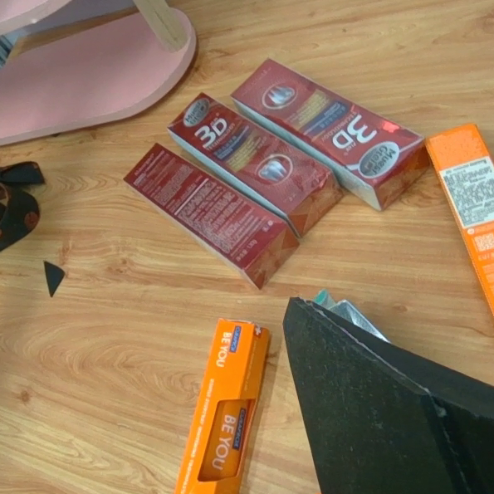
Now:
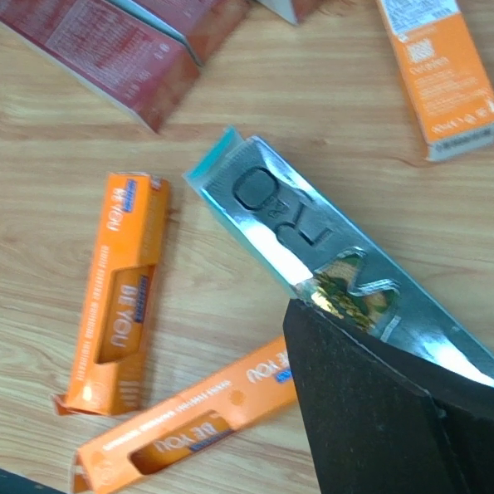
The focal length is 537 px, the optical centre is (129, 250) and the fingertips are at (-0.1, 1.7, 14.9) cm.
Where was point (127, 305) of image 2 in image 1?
[228, 432]
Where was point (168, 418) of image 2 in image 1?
out of view
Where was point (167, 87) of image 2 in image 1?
[270, 253]
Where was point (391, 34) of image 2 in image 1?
[460, 226]
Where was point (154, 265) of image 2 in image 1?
[253, 400]
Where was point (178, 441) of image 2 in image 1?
out of view
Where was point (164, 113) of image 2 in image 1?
[267, 273]
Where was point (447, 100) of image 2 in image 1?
out of view
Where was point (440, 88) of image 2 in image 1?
out of view
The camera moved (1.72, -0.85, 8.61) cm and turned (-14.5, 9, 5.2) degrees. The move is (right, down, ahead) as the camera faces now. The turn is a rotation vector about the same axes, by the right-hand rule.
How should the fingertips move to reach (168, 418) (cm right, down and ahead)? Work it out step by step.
Same point in image 1: out of view, so can't triangulate
Depth by eye ≈ 31.3 cm
Right of the camera = (x − centre x) × depth / focal length = (168 − 129) × 31.3 / 537 = 2.3 cm
Down from the camera = (y − centre y) × depth / focal length = (418 − 250) × 31.3 / 537 = 9.8 cm
From the fingertips = (right, down, depth) − fingertips = (2.3, 9.8, 31.3) − (-0.1, 1.7, 14.9) = (2.4, 8.1, 16.4) cm
Between the fingers? no
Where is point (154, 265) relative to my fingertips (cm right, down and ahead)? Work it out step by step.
Same point in image 1: (253, 400)
Lens distortion: small
With the camera's turn undone = (253, 400) rotated by (14.5, -9, -5.2) degrees = (170, 251)
Disparity in x = 170 − 154 = 16 px
Pixels from centre = 170 − 129 = 41 px
Depth = (focal length × move right − pixels from centre × move ahead) / disparity = (537 × 1.72 − 41 × 8.61) / 16 = (923.64 − 353.01) / 16 = 570.63 / 16 = 35.7 cm
Right of the camera = (x − centre x) × depth / focal length = (154 − 129) × 35.7 / 537 = 1.7 cm
Down from the camera = (y − centre y) × depth / focal length = (265 − 250) × 35.7 / 537 = 1.0 cm
From the fingertips = (right, down, depth) − fingertips = (1.7, 1.0, 35.7) − (-0.1, 1.7, 14.9) = (1.8, -0.7, 20.8) cm
Between the fingers? no
